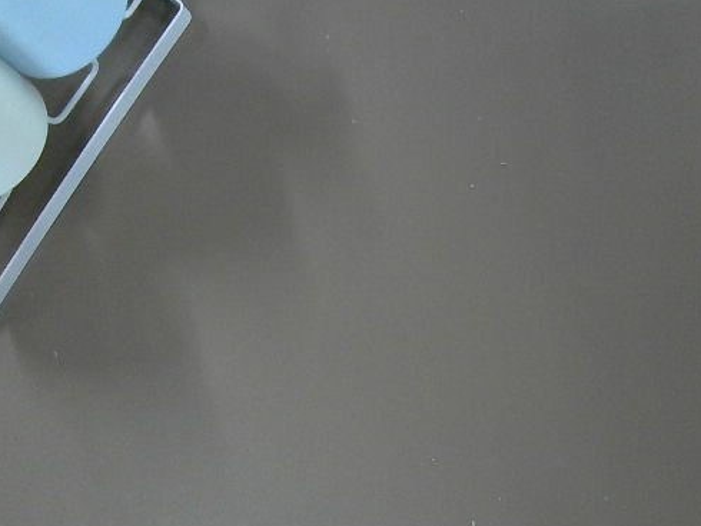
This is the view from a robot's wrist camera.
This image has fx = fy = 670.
- viewer distance to point (395,173) (mm): 392
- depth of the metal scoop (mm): metal scoop not found
- pixel of the cup rack: (89,160)
